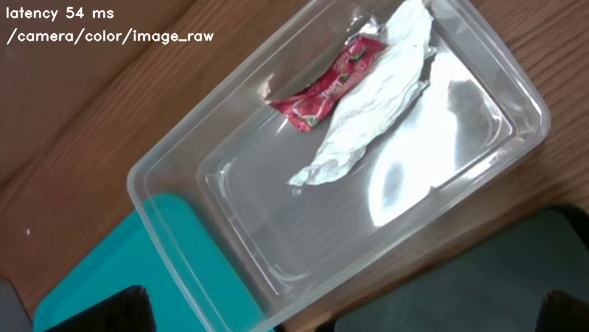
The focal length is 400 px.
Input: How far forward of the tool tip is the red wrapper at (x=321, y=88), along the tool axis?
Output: 30.3 centimeters.
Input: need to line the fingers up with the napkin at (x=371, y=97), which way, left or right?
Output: Right.
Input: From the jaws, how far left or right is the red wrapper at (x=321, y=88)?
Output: 2.3 centimeters left.
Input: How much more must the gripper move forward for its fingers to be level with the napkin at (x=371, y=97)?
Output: 28.1 centimeters.
